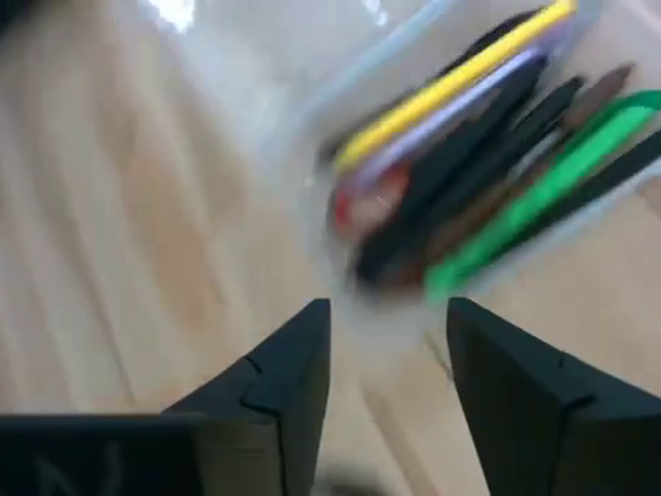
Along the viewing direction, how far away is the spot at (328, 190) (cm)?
About 26.5cm.
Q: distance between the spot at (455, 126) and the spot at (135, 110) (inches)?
That's roughly 9.6in.
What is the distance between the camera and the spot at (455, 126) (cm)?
Maybe 23.2cm.
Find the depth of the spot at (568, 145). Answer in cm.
The spot at (568, 145) sits about 20.5cm away.
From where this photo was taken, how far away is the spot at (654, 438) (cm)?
4.4cm from the camera.
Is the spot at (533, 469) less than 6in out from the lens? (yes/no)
yes
